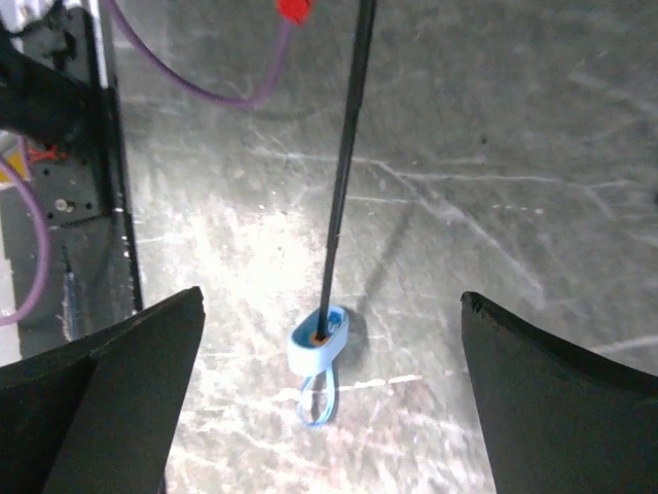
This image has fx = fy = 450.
The gap between the jaw tips and the blue loop strap at (321, 419) is about 21.7 cm.
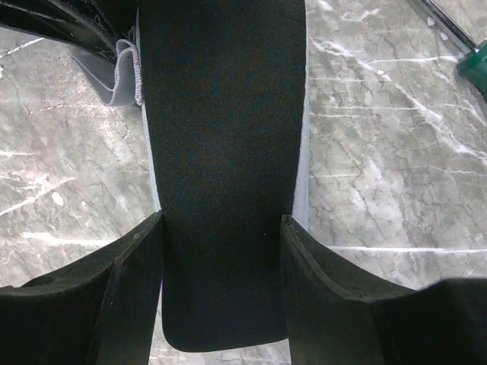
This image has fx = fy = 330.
The gap between the jaw tips and the shaft at (467, 39) is about 15.1 cm.
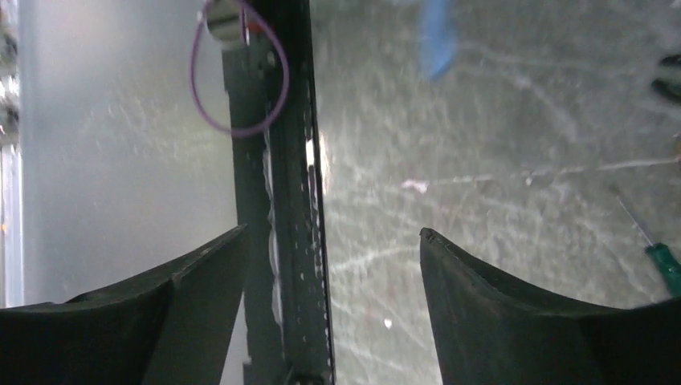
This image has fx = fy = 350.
The gap between the jaw tips and the handle at (658, 252) is about 41.4 cm.
